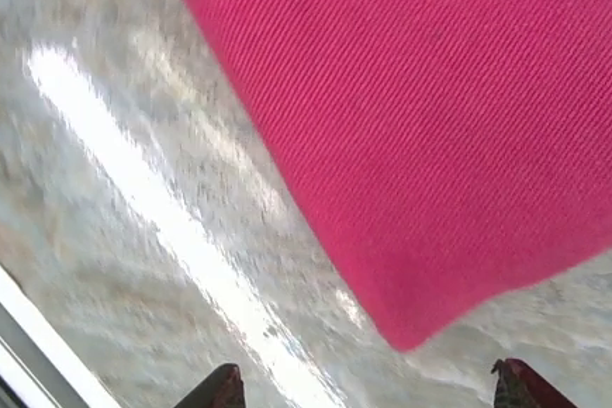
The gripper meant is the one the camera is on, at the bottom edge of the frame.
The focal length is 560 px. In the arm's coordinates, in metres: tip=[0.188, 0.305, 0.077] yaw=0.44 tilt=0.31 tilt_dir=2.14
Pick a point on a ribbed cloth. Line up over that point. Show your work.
Ribbed cloth: pixel (504, 61)
Where the gripper would land: (375, 291)
Gap right in the image ≈ 0.031 m
Gap up in the image ≈ 0.059 m
Image right, in the arm's axes = (cos(yaw), sin(yaw)) = (cos(0.44), sin(0.44)) = (0.905, 0.426)
Image up, in the arm's axes = (-sin(yaw), cos(yaw)) = (-0.426, 0.905)
Move = gap right × image right + gap up × image up = 0.031 × (0.905, 0.426) + 0.059 × (-0.426, 0.905) = (0.003, 0.067) m
Target = tip + move = (0.188, 0.305) + (0.003, 0.067) = (0.191, 0.372) m
Distance to move = √(0.003² + 0.067²) = 0.067 m
Lined up already (within 0.02 m)? 0.067 ≥ 0.02, so no
